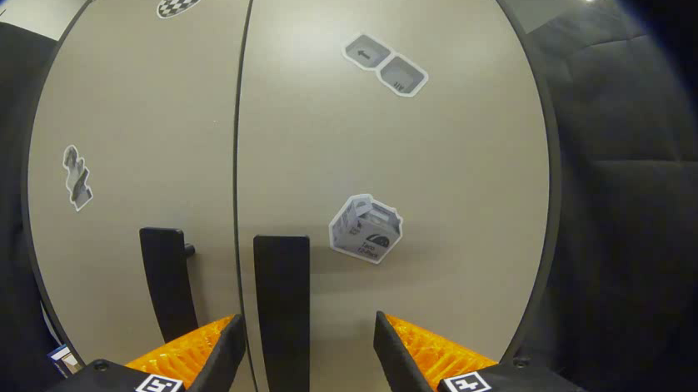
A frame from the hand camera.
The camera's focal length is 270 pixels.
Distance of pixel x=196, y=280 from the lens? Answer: 14.8 centimeters
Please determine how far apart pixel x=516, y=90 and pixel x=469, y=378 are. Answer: 22.2 centimeters
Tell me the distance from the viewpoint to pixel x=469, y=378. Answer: 6.8 centimeters
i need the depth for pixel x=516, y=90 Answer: 17.5 centimeters
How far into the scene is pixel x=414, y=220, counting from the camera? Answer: 16.5 centimeters
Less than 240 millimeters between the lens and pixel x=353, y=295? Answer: yes
